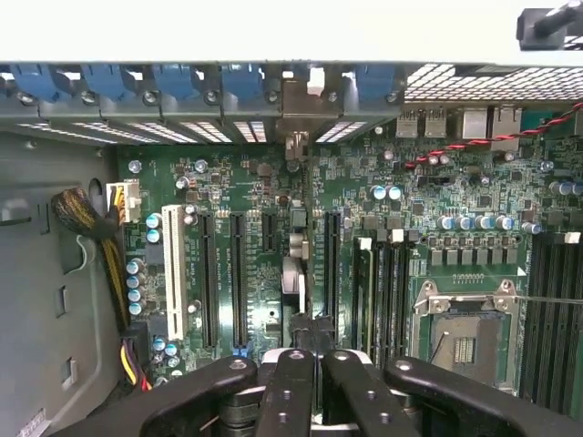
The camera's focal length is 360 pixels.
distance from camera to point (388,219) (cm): 23.5
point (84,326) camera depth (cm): 19.8
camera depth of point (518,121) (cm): 20.5
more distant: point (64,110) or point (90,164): point (90,164)
